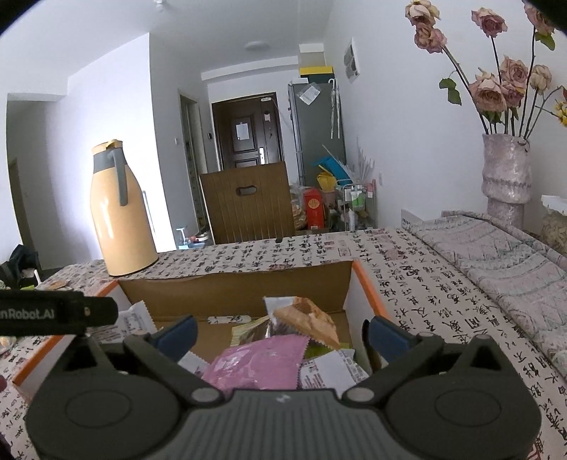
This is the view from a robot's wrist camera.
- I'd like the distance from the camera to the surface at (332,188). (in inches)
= 103.2
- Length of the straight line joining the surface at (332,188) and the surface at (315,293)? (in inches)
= 97.1
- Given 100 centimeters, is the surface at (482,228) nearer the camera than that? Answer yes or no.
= Yes.
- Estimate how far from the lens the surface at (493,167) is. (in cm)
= 41.7
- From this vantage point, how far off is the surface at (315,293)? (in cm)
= 31.2
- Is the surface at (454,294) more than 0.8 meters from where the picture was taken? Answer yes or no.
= No.
